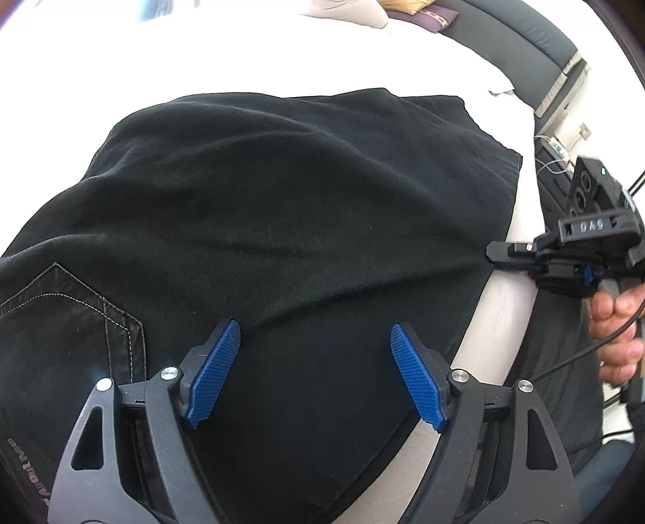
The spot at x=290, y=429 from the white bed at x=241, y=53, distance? Roughly 54.8 cm
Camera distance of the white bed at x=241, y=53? Roughly 33.6 cm
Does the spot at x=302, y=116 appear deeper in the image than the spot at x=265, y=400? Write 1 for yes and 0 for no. 1
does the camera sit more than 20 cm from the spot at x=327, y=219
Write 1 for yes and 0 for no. 0
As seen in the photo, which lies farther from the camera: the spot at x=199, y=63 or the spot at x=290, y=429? The spot at x=199, y=63
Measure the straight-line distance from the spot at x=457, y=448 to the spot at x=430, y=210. Roughly 16.5 cm
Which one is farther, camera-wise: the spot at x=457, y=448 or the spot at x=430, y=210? The spot at x=430, y=210
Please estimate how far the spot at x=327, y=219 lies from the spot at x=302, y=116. Roughly 9.6 cm
